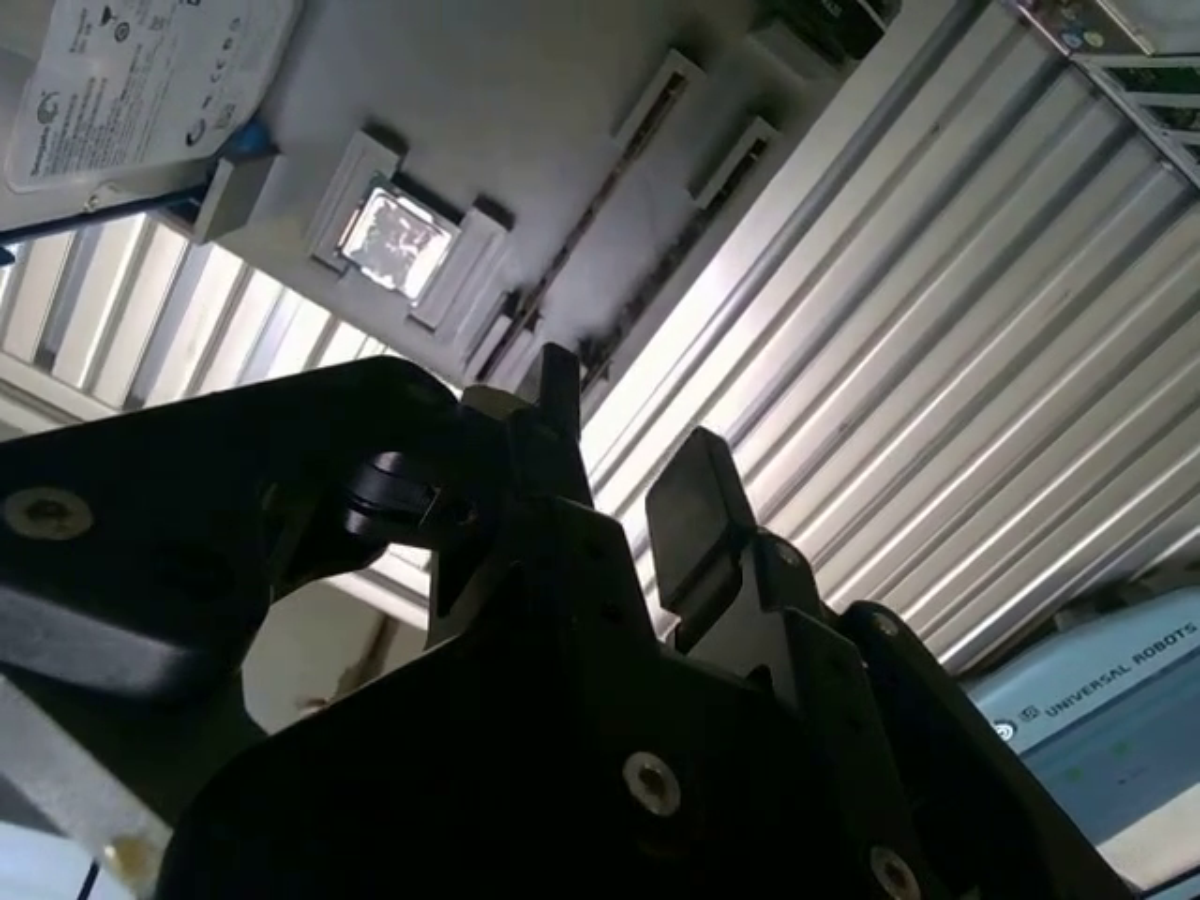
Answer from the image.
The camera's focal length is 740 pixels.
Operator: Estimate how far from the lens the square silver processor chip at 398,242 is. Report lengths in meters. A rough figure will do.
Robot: 0.28
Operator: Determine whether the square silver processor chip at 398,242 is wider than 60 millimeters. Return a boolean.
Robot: False
